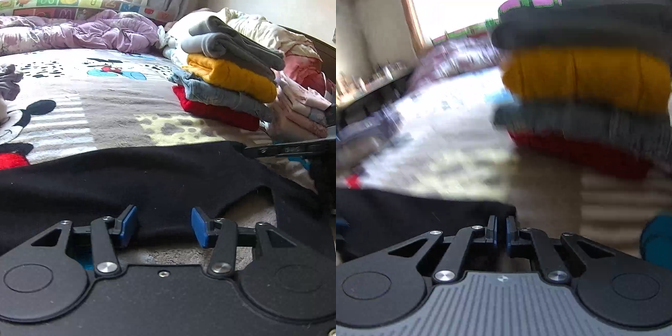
Question: need distance the black garment at pixel column 117, row 178 to the Mickey Mouse blanket at pixel column 101, row 103
Measure in cm. Digits only.
Answer: 19.8

Question: Out of the crumpled purple duvet at pixel column 65, row 33 and point column 226, row 92, which is closer in?
Answer: point column 226, row 92

Question: Looking at this photo, what's the depth of point column 113, row 261, in cm? Digits only.
Answer: 6.3

